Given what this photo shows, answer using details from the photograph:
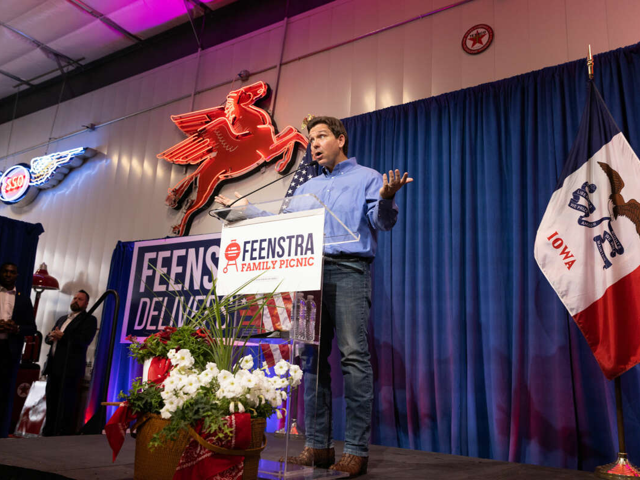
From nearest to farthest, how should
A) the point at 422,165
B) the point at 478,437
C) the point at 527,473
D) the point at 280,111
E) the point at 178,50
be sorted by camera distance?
the point at 527,473
the point at 478,437
the point at 422,165
the point at 280,111
the point at 178,50

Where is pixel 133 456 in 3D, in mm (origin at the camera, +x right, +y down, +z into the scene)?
(-806, 934, 2232)

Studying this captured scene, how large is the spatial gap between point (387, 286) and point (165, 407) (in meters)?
2.44

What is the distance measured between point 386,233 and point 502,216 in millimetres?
846

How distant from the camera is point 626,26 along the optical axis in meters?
3.35

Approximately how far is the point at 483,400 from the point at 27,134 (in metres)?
7.59

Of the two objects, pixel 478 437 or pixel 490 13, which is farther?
pixel 490 13

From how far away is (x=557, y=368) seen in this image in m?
2.85

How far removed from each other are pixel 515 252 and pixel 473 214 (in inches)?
15.8

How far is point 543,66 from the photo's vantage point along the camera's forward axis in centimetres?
361

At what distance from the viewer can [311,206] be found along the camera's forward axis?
1929mm

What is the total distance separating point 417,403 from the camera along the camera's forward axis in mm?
3341

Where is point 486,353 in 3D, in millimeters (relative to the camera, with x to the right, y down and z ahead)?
(1019, 694, 3142)

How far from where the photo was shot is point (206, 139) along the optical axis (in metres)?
5.46

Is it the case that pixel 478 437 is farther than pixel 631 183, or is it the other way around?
pixel 478 437

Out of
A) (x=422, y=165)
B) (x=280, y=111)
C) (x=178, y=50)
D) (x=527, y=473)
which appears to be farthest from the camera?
(x=178, y=50)

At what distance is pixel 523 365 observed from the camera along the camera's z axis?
3.01 meters

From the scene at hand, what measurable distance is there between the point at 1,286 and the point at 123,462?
12.7 feet

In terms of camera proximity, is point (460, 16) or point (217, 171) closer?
point (460, 16)

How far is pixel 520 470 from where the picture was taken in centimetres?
227

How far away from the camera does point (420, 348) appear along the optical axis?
11.1 feet

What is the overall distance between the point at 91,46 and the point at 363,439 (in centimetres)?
678

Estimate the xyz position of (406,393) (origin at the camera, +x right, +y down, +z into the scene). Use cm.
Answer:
(57, 100, 335)
